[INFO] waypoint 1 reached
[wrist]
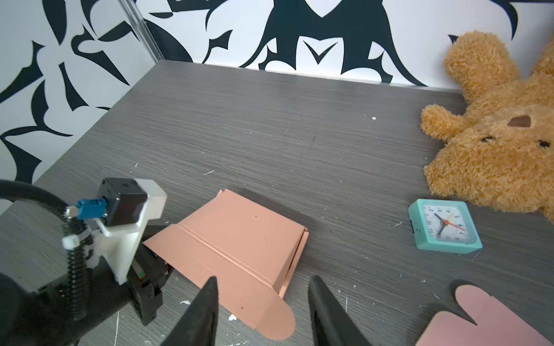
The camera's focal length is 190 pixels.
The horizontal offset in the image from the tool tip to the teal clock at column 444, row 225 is 0.238 m to the right.
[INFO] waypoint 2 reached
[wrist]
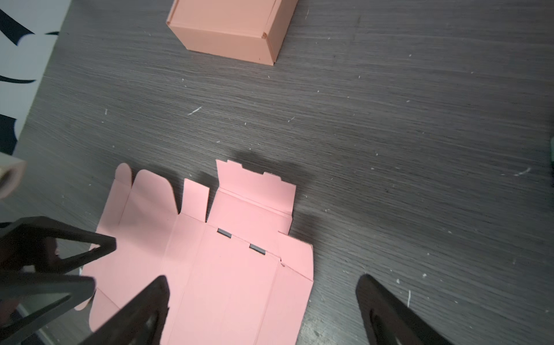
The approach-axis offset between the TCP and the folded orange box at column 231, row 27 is 0.211 m.
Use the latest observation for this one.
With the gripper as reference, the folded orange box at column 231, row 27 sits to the left.
